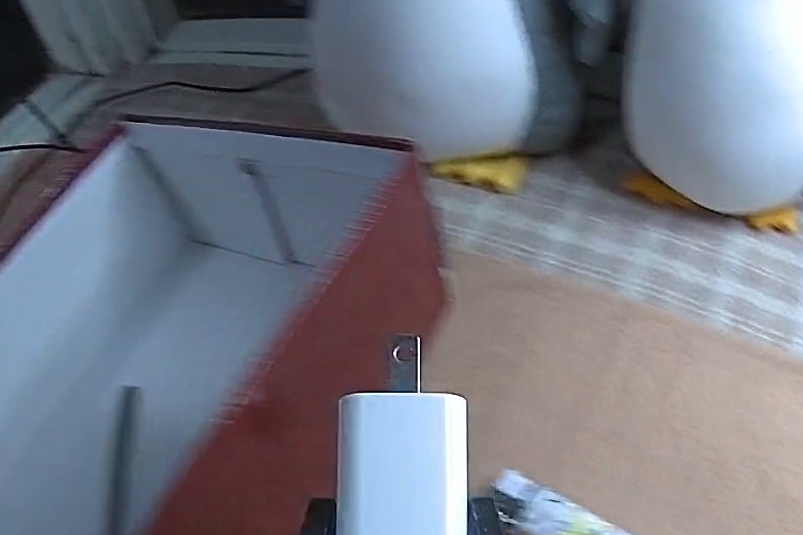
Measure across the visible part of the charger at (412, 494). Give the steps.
Actual size ≈ 2.3 cm
Opposite edges: (337, 493), (467, 496)
Size in pixels = √((467 - 337)² + (496 - 493)²) = 130 px
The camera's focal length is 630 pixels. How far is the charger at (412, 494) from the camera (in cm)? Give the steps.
Depth = focal length · actual size / size in pixels = 630 · 2.3 / 130 = 11.1 cm
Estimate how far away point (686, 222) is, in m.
0.335
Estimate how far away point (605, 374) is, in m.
0.288
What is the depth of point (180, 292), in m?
0.369
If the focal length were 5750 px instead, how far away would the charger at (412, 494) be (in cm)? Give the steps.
Depth = focal length · actual size / size in pixels = 5750 · 2.3 / 130 = 101.7 cm
